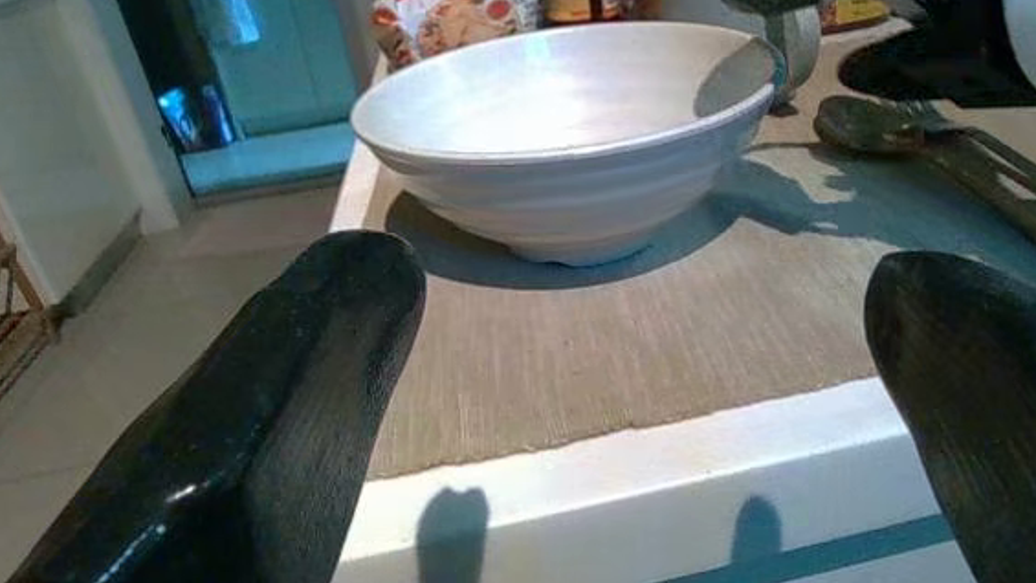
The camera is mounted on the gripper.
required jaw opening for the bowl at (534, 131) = 12 centimetres
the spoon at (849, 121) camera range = 36 centimetres
